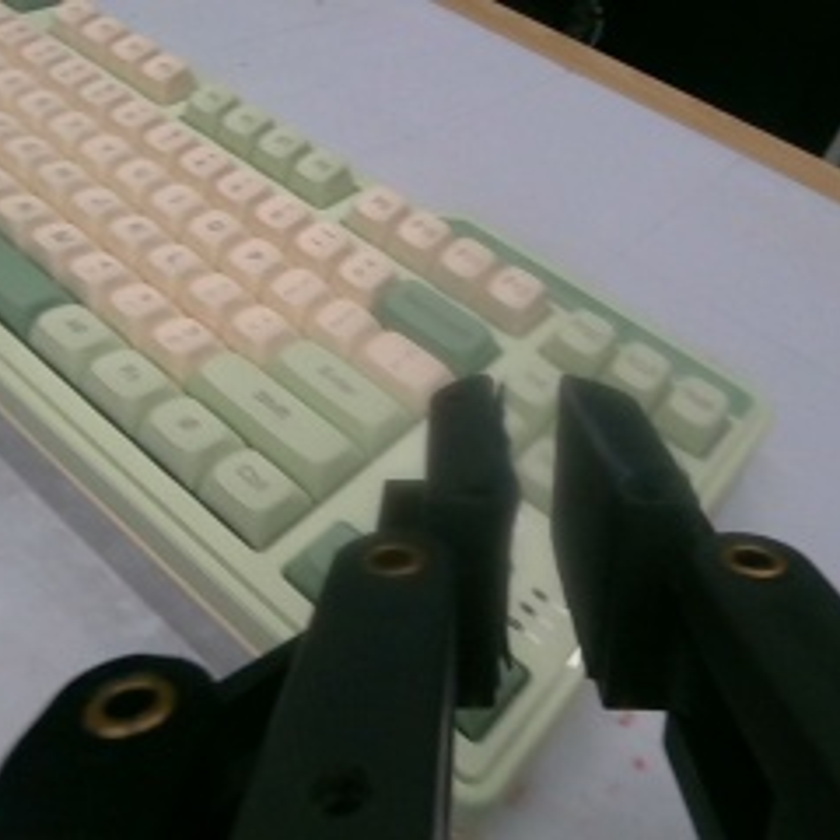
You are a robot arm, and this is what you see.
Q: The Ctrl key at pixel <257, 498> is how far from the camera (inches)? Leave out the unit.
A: 7.0
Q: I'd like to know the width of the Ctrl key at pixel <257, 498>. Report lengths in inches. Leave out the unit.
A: 0.6
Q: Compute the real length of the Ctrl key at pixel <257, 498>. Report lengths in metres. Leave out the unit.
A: 0.023
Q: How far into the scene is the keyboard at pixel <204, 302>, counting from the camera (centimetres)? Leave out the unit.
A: 21.7
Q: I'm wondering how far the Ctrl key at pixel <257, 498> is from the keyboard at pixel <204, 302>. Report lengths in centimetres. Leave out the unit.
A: 7.0
